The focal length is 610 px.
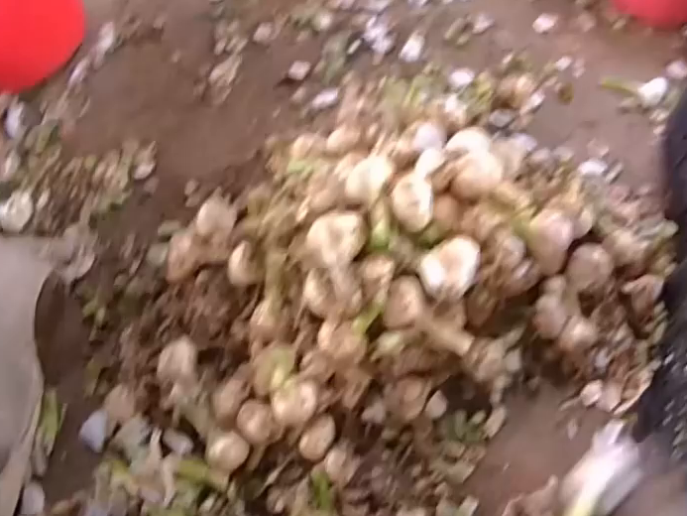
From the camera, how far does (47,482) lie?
0.682m

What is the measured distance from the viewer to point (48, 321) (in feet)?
2.590

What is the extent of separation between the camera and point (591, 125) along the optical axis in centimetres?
91.0

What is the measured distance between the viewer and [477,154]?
68.6 cm

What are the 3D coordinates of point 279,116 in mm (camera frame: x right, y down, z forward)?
(-110, -224, 956)

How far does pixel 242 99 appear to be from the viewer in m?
0.981

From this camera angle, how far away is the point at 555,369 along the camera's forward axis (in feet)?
2.283

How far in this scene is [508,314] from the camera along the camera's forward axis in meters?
0.718

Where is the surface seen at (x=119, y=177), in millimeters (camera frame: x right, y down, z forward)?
(-357, -131, 905)

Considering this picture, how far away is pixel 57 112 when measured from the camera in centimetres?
103.0

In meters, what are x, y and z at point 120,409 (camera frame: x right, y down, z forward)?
(-0.284, 0.169, 0.700)

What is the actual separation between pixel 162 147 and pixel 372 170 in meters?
0.443

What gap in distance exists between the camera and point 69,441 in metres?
0.722

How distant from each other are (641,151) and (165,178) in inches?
29.33
